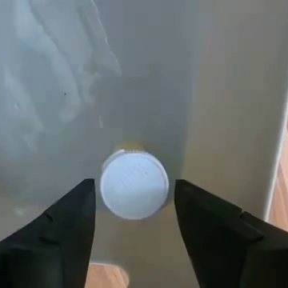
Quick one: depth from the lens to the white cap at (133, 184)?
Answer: Roughly 10 centimeters from the viewpoint.
